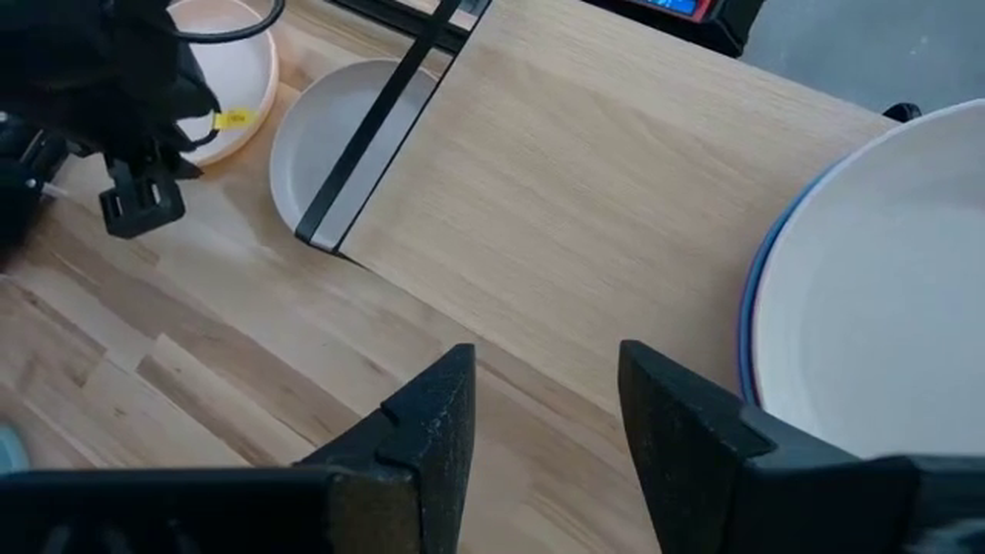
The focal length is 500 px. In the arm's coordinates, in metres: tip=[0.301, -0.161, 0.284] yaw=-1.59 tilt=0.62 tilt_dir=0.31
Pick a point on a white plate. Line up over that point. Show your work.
White plate: at (885, 308)
Where the gripper would land: (589, 377)
Error right in the picture ≈ 0.129 m
Error up in the picture ≈ 0.028 m
Picture right, in the arm's axes = (cos(yaw), sin(yaw)) = (cos(-1.59), sin(-1.59)) = (-0.019, -1.000)
Picture up, in the arm's axes = (-sin(yaw), cos(yaw)) = (1.000, -0.019)
Move = error right · picture right + error up · picture up = 0.129 · (-0.019, -1.000) + 0.028 · (1.000, -0.019) = (0.026, -0.130) m
Goal = tip + move = (0.301, -0.161) + (0.026, -0.130) = (0.327, -0.291) m
Length of the move = √(0.026² + (-0.130)²) = 0.133 m
Already lined up (within 0.02 m)? 0.133 ≥ 0.02, so no
